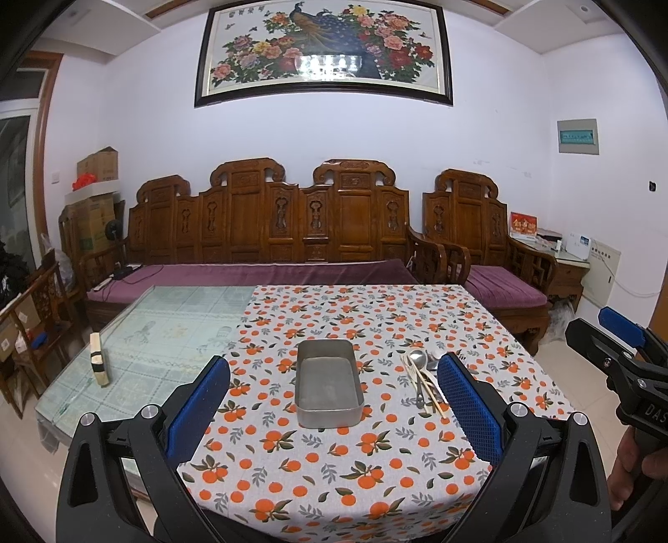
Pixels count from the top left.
### Quick check: width of the empty grey metal tray? (Unit: mm) Use a full sentence.
In reality, the empty grey metal tray is 136 millimetres wide.

### Check which of the carved wooden sofa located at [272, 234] and the empty grey metal tray is farther from the camera. Use a full sentence.
Of the carved wooden sofa and the empty grey metal tray, the one sitting further away is the carved wooden sofa.

### I want to know how far the carved wooden sofa is from the orange-print tablecloth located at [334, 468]. (Unit: mm) Use a full sentence.
From the carved wooden sofa to the orange-print tablecloth it is 1442 millimetres.

